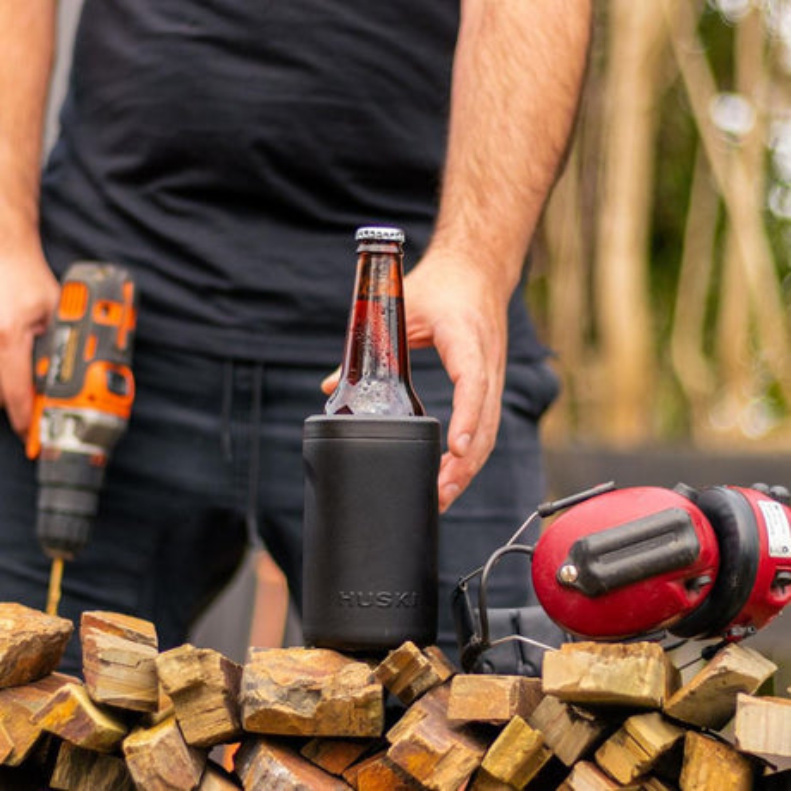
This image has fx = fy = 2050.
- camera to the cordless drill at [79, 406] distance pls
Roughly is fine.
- Around 5 ft
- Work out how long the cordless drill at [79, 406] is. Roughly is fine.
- Around 1 ft
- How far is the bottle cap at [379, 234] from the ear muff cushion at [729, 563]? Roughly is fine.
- Around 1 ft
